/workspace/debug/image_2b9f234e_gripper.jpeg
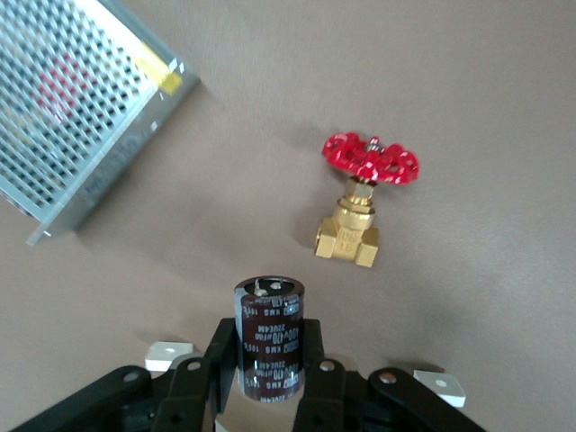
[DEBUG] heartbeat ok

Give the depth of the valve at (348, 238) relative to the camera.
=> about 0.20 metres
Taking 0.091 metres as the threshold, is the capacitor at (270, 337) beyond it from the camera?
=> yes
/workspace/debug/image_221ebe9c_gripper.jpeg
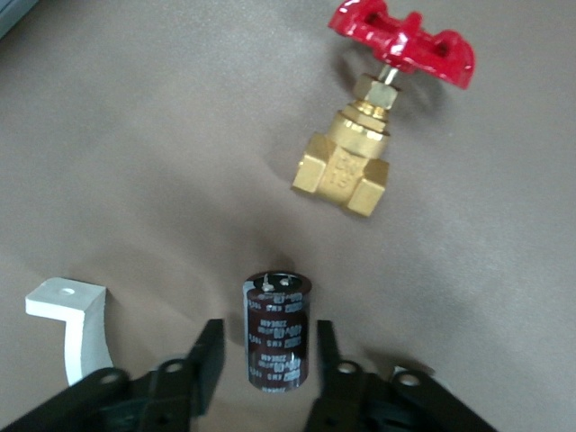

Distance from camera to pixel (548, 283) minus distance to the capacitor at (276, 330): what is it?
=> about 0.03 metres
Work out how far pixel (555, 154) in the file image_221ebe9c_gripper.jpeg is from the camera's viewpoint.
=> about 0.15 metres
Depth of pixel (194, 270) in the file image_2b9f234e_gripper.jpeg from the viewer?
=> about 0.23 metres
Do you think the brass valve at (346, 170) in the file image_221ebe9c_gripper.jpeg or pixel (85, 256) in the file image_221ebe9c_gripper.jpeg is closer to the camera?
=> the brass valve at (346, 170) in the file image_221ebe9c_gripper.jpeg
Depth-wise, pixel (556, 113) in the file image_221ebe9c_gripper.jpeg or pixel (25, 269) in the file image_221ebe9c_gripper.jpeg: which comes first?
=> pixel (556, 113) in the file image_221ebe9c_gripper.jpeg
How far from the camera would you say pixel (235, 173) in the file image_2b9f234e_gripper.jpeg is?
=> about 0.22 metres
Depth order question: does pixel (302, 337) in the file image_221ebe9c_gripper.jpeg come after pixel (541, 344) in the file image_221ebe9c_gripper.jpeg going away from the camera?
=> no
